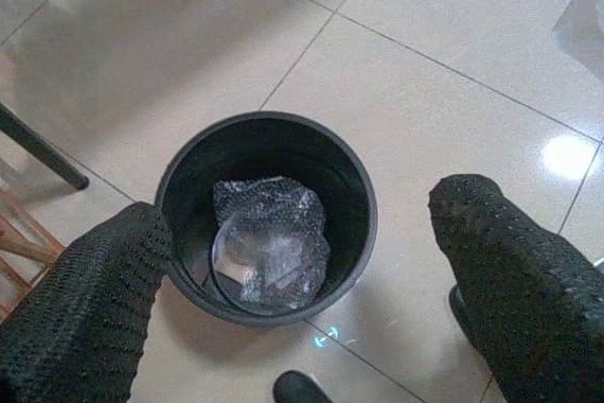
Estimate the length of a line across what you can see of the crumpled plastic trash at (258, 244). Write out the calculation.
Physical size ≈ 18.5 cm
Opposite edges: (212, 244), (329, 244)
Apparent size = 329 − 212 = 117 px
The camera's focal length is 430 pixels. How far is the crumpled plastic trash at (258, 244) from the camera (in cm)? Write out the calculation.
Depth = focal length × physical size ÷ apparent size = 430 × 18.5 ÷ 117 = 68.0 cm
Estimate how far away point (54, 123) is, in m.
0.783
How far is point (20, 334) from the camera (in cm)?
6.0
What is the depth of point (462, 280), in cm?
8.5
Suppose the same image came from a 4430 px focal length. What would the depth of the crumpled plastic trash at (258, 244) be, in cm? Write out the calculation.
Depth = focal length × physical size ÷ apparent size = 4430 × 18.5 ÷ 117 = 700.5 cm
